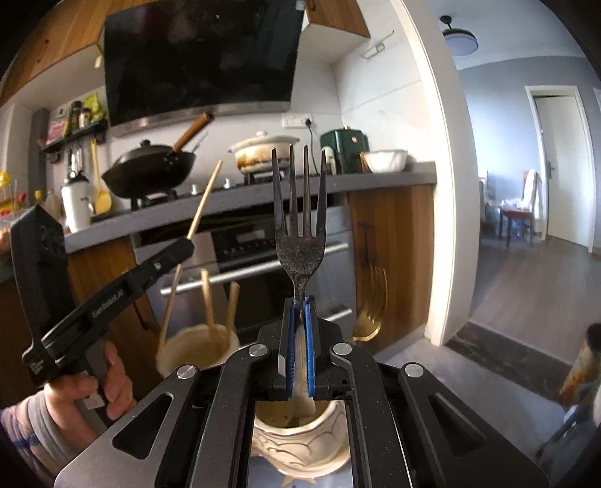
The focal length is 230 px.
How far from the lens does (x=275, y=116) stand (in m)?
1.060

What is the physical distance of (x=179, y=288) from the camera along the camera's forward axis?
1.533 feet

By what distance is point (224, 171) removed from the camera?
1021 millimetres

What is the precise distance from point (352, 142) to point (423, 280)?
2.362 ft

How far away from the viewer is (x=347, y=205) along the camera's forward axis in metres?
0.658

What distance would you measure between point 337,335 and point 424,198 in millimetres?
887

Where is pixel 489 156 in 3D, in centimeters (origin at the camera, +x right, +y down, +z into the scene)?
(259.7, -126.0, 220.3)

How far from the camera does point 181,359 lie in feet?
0.614

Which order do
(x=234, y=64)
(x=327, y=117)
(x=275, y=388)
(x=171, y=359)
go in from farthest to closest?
(x=327, y=117), (x=234, y=64), (x=171, y=359), (x=275, y=388)

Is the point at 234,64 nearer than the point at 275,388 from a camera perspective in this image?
No

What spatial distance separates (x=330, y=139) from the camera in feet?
3.438

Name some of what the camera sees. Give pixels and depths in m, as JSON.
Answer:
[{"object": "gold fork", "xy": [372, 304], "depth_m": 0.777}, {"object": "patterned cream cup", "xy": [297, 432], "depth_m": 0.126}, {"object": "stained white pot", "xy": [263, 150], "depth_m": 0.730}, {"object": "green appliance", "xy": [344, 145], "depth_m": 1.016}, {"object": "kitchen counter", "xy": [263, 188], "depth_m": 0.519}, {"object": "dark metal fork", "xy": [301, 253], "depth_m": 0.123}]

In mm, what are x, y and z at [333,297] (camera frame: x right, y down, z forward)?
(99, 150, 696)

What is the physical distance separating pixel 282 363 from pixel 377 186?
0.672 m

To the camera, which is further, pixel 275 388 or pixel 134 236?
pixel 134 236

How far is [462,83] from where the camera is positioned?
2093mm

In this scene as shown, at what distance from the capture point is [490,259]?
1.661 m

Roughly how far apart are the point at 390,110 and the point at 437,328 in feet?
3.455
